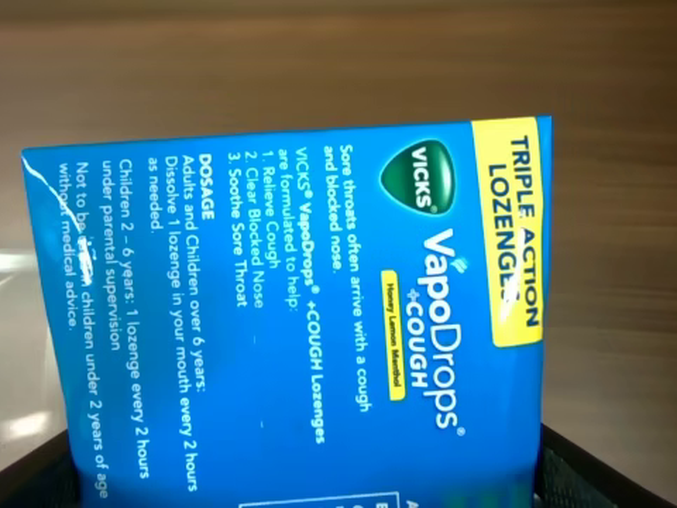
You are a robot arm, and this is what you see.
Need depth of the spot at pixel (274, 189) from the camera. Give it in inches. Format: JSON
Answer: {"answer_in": 2.8}
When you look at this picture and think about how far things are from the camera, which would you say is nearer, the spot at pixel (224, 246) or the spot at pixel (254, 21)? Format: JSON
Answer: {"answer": "spot at pixel (224, 246)"}
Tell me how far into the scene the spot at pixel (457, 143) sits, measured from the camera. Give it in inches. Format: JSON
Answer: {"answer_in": 2.9}
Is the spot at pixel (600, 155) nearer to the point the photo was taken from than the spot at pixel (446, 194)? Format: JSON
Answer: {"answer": false}
